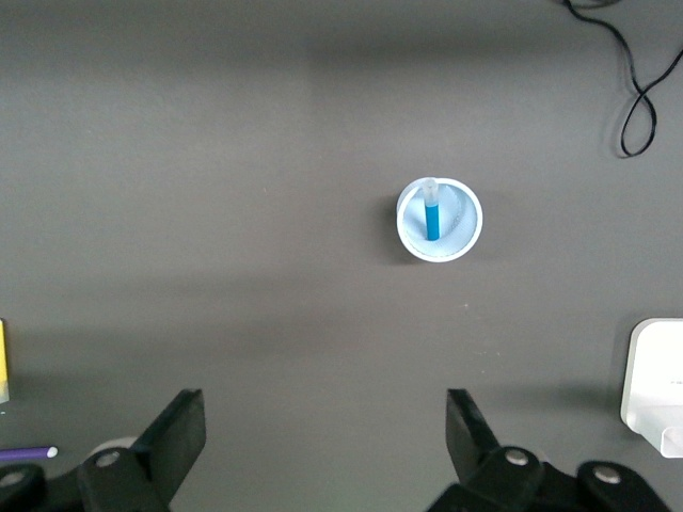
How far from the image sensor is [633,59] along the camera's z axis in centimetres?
49.0

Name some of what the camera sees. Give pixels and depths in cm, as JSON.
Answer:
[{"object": "blue marker", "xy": [432, 217], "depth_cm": 47.8}, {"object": "blue cup", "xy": [459, 229], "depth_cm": 50.8}]

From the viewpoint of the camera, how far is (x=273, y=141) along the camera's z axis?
0.528 meters

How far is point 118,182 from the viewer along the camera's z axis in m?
0.547

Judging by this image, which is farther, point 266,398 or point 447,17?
point 266,398

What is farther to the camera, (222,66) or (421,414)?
(421,414)

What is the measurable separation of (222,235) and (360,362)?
26.1 cm

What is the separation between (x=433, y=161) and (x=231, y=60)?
0.928 ft

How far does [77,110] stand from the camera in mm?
529

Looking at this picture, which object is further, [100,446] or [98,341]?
[100,446]

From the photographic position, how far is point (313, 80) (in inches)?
20.09

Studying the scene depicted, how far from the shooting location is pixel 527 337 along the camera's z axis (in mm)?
571

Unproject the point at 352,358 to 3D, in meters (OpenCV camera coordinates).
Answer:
(0.012, 0.144, 0.588)

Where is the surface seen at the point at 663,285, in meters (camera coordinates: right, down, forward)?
(0.427, 0.037, 0.547)

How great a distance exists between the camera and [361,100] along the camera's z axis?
513mm

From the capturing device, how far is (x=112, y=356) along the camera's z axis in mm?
603

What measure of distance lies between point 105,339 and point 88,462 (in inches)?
22.53

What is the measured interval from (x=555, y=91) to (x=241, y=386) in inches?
22.72
